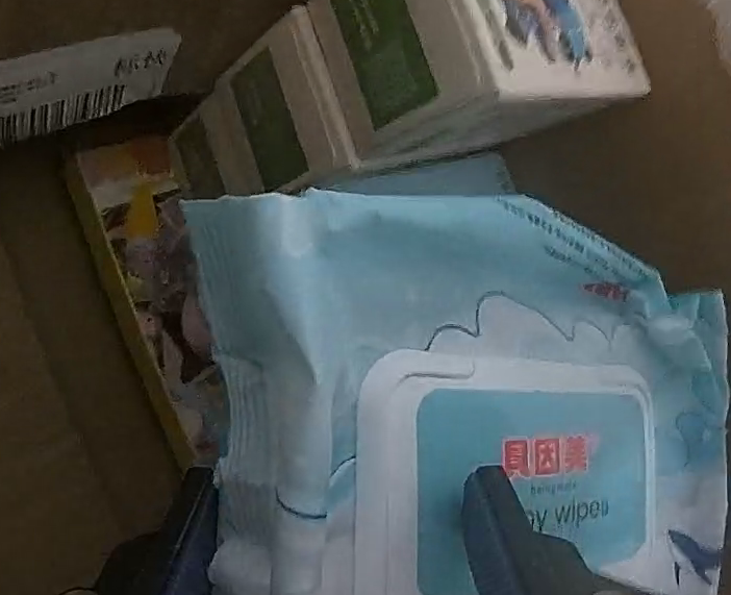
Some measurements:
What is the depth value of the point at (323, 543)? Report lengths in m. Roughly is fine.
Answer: around 0.10 metres
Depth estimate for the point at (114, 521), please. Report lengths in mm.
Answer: around 208 millimetres
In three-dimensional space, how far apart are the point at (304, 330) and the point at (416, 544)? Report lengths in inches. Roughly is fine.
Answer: around 2 inches
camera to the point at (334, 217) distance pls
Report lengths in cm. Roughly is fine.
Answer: around 11 centimetres
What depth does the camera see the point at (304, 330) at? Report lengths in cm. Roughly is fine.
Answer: around 10 centimetres
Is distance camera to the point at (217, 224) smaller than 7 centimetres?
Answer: no
